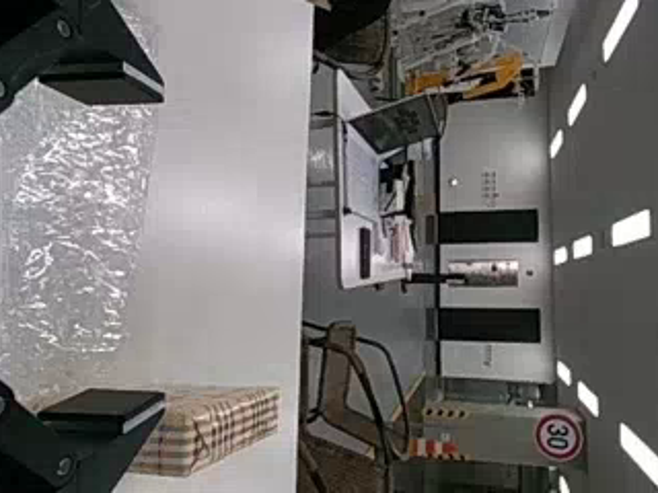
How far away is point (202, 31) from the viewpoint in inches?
17.14

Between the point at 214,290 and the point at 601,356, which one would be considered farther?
the point at 601,356

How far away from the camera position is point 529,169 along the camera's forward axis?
858.3 cm

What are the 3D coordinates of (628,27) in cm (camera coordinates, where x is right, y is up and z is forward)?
(333.5, 245.0, 464.0)

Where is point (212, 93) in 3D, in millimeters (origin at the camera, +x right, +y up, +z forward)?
(-112, 149, 446)

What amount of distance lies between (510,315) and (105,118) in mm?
9525

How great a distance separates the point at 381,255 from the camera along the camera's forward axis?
158.5 cm

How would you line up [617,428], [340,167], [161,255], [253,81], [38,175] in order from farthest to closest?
1. [617,428]
2. [340,167]
3. [253,81]
4. [161,255]
5. [38,175]

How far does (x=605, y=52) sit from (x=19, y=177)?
6682mm

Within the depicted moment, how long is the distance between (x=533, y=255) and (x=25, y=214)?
9.409 metres

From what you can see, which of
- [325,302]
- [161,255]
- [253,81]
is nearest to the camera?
[161,255]

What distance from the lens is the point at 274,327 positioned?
559 mm

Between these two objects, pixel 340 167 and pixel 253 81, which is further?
pixel 340 167

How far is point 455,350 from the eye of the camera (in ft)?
30.445

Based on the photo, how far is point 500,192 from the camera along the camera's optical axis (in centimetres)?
877.5

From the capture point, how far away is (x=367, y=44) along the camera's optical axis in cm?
158.3

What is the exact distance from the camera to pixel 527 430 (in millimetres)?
7042

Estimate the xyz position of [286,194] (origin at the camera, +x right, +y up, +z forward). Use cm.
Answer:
(-5.4, 7.0, 60.1)

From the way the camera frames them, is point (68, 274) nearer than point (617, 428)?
Yes

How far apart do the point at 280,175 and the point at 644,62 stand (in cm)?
522.4

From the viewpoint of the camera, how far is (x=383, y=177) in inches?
60.70

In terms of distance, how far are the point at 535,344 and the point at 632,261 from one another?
15.039ft

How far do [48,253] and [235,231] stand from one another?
23.7cm
